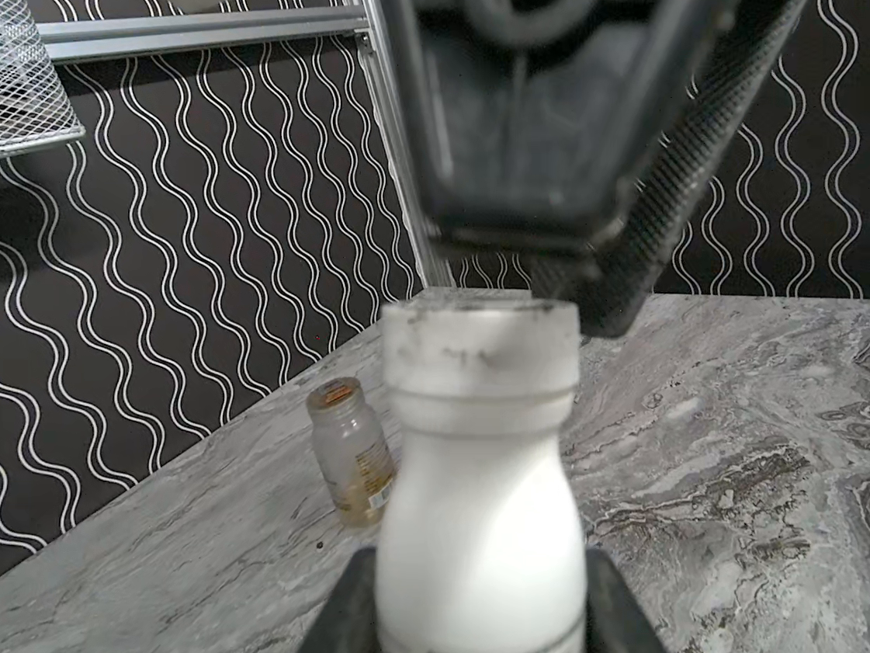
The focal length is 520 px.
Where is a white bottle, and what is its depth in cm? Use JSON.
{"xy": [481, 577], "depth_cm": 7.0}
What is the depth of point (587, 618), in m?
0.080
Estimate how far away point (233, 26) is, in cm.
62.0
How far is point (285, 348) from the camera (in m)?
0.689
